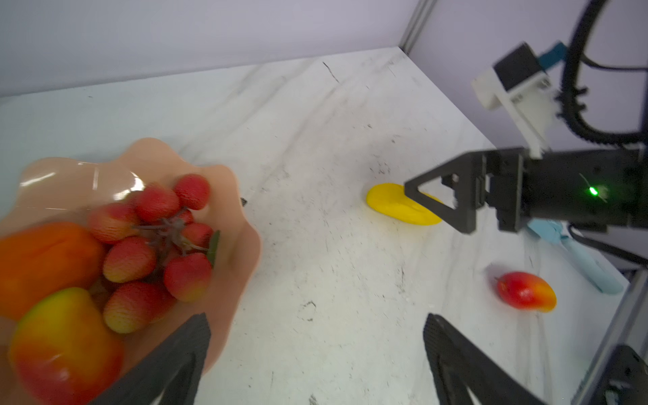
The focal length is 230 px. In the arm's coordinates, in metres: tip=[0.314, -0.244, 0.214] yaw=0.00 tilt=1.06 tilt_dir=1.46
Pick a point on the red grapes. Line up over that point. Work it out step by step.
Red grapes: pixel (157, 238)
Where the gripper would land: (282, 350)
Error right in the picture ≈ -0.129 m
Error up in the picture ≈ 0.081 m
Picture right, in the arm's axes = (cos(yaw), sin(yaw)) = (cos(0.00), sin(0.00)) = (1.000, 0.000)
Picture up, in the arm's axes = (-sin(yaw), cos(yaw)) = (0.000, 1.000)
Move = error right × picture right + error up × picture up = -0.129 × (1.000, 0.000) + 0.081 × (0.000, 1.000) = (-0.129, 0.081) m
Goal = tip + move = (0.314, -0.244) + (-0.129, 0.081) = (0.185, -0.163) m
Distance to move = √((-0.129)² + 0.081²) = 0.152 m
Lined up to begin with (within 0.02 m)? 0.152 ≥ 0.02, so no
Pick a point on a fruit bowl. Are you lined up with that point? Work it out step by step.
Fruit bowl: pixel (70, 182)
Where the gripper would land: (282, 350)
Error right in the picture ≈ -0.238 m
Error up in the picture ≈ 0.139 m
Picture right, in the arm's axes = (cos(yaw), sin(yaw)) = (cos(0.00), sin(0.00)) = (1.000, 0.000)
Picture up, in the arm's axes = (-sin(yaw), cos(yaw)) = (0.000, 1.000)
Move = error right × picture right + error up × picture up = -0.238 × (1.000, 0.000) + 0.139 × (0.000, 1.000) = (-0.238, 0.139) m
Goal = tip + move = (0.314, -0.244) + (-0.238, 0.139) = (0.076, -0.105) m
Distance to move = √((-0.238)² + 0.139²) = 0.276 m
Lined up (within 0.02 m)? 0.276 ≥ 0.02, so no
